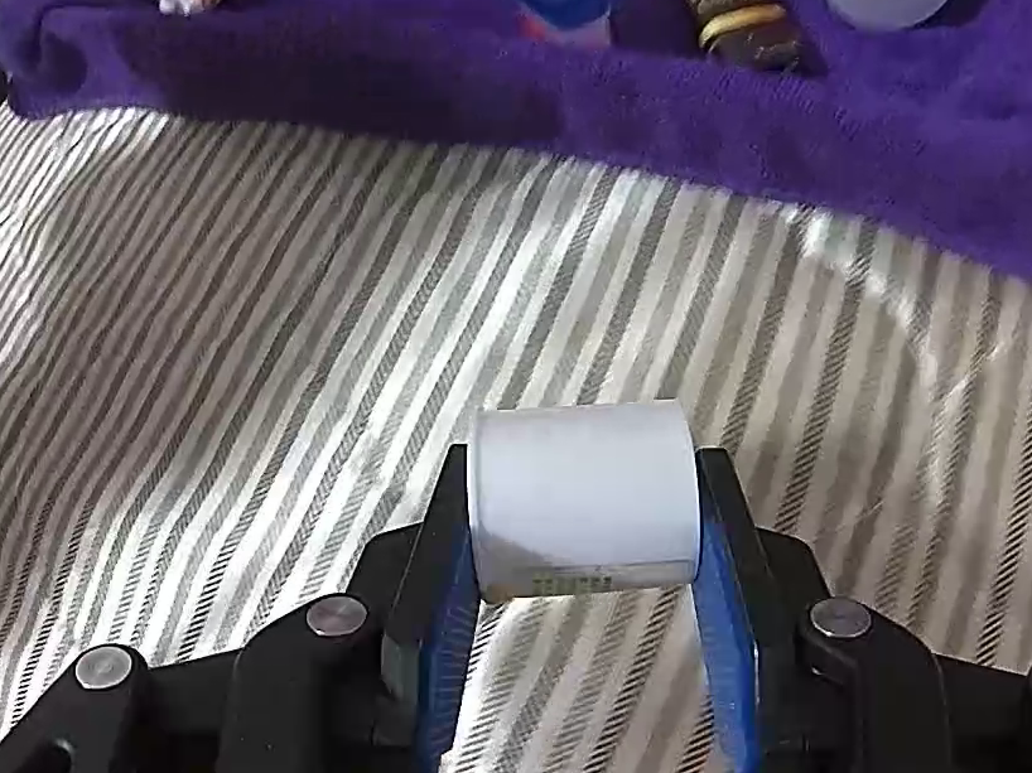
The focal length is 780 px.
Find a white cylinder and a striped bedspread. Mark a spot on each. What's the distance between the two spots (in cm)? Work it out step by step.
White cylinder: at (583, 497), depth ≈ 10.2 cm
Striped bedspread: at (191, 356), depth ≈ 18.9 cm
Offset in the image plane ≈ 10.7 cm
Depth offset = 18.9 − 10.2 = 8.7 cm
Distance = √(offset in the image plane² + depth offset²) = √(10.7² + 8.7²) = 13.8 cm
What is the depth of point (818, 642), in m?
0.075
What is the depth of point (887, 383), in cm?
15.5
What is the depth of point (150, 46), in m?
0.213
